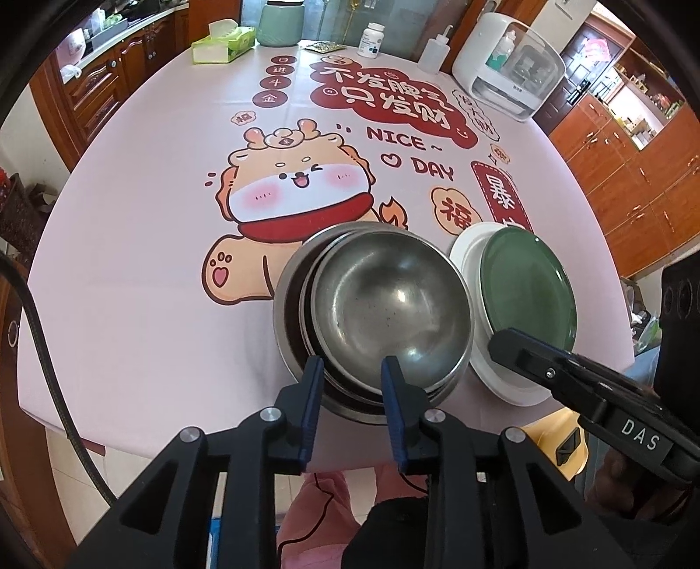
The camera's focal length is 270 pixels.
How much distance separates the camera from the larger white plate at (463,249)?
0.266 m.

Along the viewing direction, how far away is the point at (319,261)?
0.167 m.

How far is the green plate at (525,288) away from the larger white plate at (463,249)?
0.088 m.

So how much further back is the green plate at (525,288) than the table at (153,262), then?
0.054 m.

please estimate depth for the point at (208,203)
0.238 m.

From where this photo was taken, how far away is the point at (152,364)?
0.177 m.

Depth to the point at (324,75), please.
0.383 m.

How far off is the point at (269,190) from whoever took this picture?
0.259 m.

